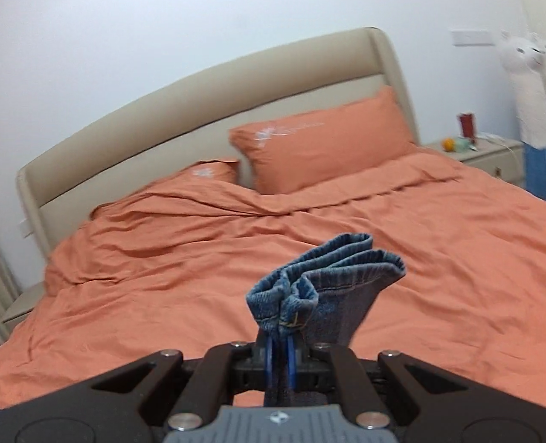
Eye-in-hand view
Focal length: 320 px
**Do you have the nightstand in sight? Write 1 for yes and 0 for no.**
1

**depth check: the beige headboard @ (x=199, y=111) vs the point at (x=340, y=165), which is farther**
beige headboard @ (x=199, y=111)

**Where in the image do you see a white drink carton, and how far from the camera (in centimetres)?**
Not in frame

